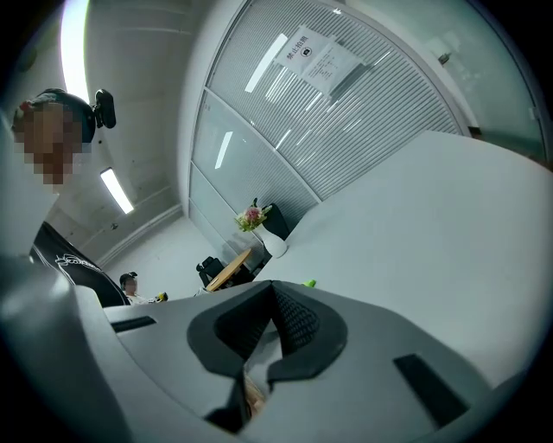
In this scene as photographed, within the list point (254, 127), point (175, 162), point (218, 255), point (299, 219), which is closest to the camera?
point (254, 127)

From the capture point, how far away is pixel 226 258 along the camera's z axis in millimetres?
3285

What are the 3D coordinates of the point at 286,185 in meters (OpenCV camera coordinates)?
(0.094, -0.292, 1.141)

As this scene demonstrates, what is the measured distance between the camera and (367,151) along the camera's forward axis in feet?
2.155

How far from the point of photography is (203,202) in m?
2.281

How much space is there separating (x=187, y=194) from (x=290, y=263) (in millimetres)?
2889

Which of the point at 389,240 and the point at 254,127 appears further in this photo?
the point at 254,127

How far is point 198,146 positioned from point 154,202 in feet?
8.737

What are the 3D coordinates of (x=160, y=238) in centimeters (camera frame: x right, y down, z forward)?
(-320.6, 55.7, 290.8)

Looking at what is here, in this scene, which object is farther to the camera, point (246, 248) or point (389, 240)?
point (246, 248)

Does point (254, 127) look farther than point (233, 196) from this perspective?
No

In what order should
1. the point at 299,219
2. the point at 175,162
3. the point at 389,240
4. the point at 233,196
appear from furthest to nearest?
the point at 175,162
the point at 233,196
the point at 299,219
the point at 389,240

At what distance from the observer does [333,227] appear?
1.707 feet

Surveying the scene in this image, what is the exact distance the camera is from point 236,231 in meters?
2.128

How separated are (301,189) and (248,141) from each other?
65.8cm

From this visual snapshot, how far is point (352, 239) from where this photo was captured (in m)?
0.353

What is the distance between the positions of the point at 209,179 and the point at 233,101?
3.768 feet

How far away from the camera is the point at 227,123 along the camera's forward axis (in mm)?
1091

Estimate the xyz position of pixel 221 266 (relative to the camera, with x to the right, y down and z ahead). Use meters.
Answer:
(-1.488, 1.311, 3.318)

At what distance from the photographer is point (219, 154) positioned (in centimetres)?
138.4

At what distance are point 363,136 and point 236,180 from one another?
1300 mm

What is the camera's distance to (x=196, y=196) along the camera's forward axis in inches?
91.74

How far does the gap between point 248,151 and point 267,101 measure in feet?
1.581
